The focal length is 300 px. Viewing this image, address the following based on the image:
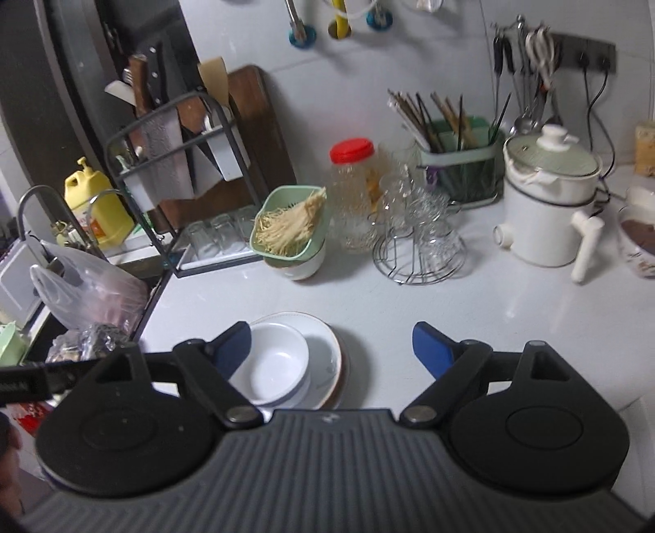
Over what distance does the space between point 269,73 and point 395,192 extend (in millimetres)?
368

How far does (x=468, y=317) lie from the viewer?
1.360 feet

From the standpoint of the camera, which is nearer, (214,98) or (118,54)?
(214,98)

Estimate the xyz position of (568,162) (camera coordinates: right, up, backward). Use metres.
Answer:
(0.350, 0.129, -0.331)

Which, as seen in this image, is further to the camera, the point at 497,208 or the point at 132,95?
the point at 497,208

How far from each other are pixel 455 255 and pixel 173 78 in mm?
713

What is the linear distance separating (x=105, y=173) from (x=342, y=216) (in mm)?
890

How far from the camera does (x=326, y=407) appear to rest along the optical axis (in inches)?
12.75

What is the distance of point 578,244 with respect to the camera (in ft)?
1.282

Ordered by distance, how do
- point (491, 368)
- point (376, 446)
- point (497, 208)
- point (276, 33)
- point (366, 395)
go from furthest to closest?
point (497, 208), point (276, 33), point (366, 395), point (491, 368), point (376, 446)

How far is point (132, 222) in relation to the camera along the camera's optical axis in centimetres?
92.6

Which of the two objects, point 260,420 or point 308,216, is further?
point 308,216

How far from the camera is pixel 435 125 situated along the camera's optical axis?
54.2 centimetres

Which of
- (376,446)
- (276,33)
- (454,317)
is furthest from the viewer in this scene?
(276,33)

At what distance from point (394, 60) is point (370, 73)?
0.195 ft

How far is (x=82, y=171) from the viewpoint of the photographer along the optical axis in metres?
0.742

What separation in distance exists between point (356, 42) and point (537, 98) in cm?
38.0

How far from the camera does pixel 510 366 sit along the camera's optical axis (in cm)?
7.6

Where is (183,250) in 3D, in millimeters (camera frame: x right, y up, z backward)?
(-425, 0, -796)

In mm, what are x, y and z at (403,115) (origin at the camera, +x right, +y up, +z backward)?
(130, 245, -503)

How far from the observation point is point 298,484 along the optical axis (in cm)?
3.8

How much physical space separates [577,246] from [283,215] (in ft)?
1.710

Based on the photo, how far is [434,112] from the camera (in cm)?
56.2
